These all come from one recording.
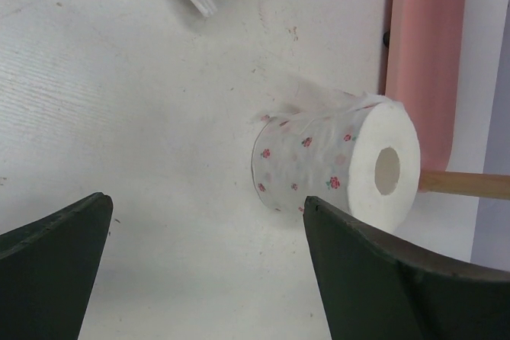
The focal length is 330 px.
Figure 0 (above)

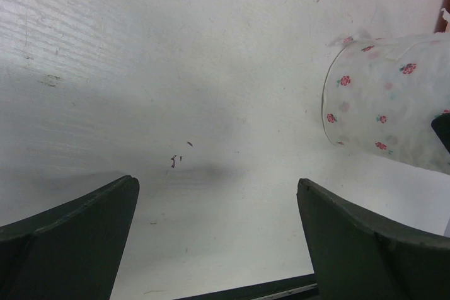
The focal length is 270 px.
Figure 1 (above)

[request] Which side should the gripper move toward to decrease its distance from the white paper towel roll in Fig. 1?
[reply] Right
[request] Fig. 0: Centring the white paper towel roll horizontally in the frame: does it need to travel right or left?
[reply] Left
